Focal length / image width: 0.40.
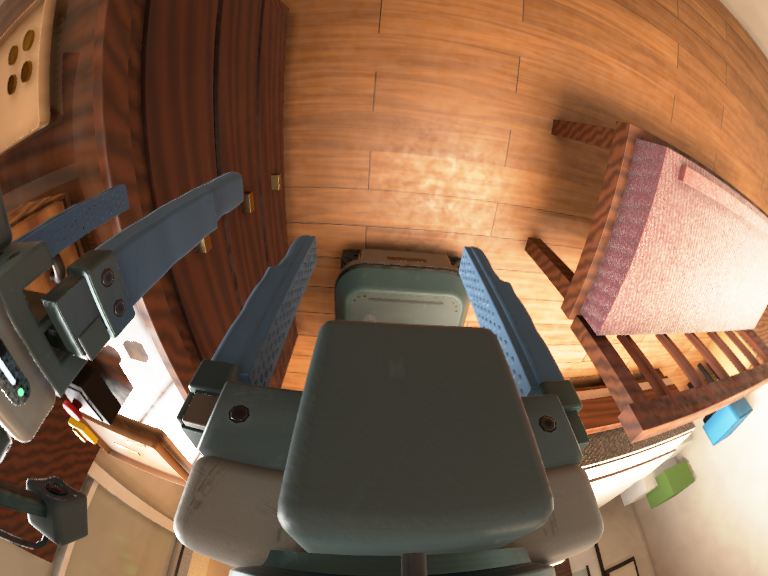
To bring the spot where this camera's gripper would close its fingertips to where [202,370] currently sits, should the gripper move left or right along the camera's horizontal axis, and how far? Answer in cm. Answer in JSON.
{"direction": "left", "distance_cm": 5.3}

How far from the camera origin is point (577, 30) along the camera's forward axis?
2.178ft

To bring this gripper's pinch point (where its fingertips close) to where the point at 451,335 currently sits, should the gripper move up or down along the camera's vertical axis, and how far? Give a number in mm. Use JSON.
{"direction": "down", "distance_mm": 27}

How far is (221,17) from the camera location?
36.6 cm

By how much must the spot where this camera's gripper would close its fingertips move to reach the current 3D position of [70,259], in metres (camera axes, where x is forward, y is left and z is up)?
(0.075, 0.405, 0.018)

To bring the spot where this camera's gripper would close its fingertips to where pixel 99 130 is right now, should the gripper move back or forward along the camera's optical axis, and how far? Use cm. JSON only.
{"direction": "forward", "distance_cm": 3.0}

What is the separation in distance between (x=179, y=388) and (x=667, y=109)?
1.882 m

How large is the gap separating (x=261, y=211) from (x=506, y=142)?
0.846 metres

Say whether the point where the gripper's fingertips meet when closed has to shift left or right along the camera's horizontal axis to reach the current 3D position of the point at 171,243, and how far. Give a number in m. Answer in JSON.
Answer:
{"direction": "left", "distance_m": 0.076}

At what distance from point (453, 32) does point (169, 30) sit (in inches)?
33.58

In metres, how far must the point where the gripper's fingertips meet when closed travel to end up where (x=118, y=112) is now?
0.356

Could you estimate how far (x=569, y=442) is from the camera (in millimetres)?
52

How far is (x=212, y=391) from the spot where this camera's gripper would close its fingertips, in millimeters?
120

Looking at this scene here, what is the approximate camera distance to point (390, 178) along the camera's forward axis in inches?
40.14

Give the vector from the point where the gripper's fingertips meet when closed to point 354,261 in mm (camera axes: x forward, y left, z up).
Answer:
(867, 104, 71)

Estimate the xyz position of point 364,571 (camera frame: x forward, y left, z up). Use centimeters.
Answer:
(2.7, 0.2, -3.6)

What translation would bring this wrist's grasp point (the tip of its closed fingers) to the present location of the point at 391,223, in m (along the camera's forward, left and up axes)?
(0.943, -0.025, 0.219)

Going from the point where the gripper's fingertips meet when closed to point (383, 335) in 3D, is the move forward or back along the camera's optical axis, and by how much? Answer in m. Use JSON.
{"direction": "back", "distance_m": 0.120}

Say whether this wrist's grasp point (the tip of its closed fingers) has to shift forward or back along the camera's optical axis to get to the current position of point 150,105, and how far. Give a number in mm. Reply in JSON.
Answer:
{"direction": "forward", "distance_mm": 119}

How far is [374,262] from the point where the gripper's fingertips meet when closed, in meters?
0.853
